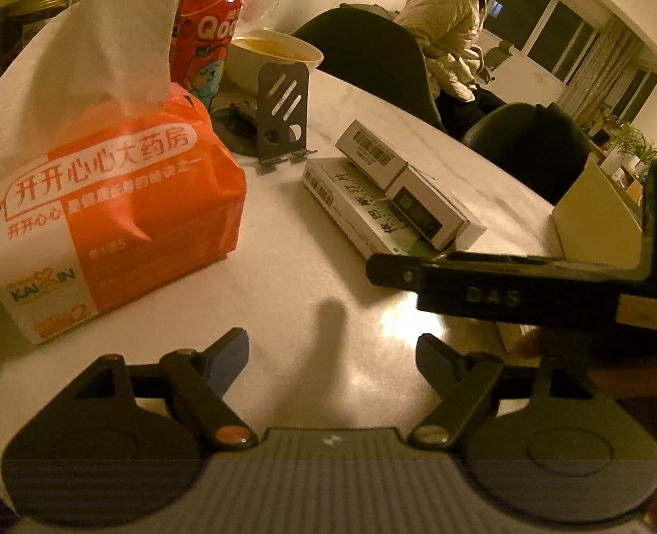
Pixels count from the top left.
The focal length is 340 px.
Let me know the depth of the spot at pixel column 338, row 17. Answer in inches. 29.2 inches.
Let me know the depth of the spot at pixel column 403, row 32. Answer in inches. 30.3 inches.
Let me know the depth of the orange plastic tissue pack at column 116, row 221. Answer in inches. 4.4 inches.
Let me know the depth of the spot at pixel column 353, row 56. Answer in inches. 31.8 inches.
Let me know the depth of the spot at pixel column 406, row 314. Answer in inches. 8.5 inches.
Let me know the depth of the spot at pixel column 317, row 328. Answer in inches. 7.3 inches.
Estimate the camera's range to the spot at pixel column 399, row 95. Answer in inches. 33.3 inches.
